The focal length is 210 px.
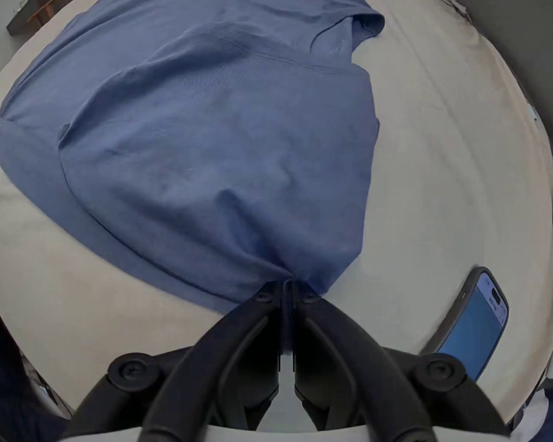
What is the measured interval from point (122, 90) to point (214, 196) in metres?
0.139

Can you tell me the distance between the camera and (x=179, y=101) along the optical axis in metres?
0.131

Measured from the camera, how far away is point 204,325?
0.365ft

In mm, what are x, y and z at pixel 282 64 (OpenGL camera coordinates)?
(4, 123, -138)

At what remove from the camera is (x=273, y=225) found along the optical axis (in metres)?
0.111

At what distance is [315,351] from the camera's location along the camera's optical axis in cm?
7.1

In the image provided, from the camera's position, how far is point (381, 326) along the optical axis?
0.359 feet

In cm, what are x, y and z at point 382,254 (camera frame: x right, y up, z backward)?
(6.4, -2.2, -11.9)

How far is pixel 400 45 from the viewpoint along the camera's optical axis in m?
0.173

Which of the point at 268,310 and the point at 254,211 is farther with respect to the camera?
the point at 254,211

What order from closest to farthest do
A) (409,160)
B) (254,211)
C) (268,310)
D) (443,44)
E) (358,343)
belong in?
(358,343) → (268,310) → (254,211) → (409,160) → (443,44)

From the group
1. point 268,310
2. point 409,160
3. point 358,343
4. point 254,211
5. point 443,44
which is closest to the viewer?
point 358,343

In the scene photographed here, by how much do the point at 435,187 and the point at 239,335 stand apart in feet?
0.518

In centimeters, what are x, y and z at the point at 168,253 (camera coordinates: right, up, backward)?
(-6.3, -2.0, -11.5)

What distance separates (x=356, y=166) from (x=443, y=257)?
0.297ft

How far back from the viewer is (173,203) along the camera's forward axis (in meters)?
0.111

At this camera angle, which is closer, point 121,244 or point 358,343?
point 358,343

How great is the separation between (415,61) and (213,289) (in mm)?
303

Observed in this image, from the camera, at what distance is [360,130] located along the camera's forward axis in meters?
0.133

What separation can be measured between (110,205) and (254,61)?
0.152 m

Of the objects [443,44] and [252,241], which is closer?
[252,241]

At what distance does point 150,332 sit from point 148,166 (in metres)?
0.107

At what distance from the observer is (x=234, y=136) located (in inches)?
5.01
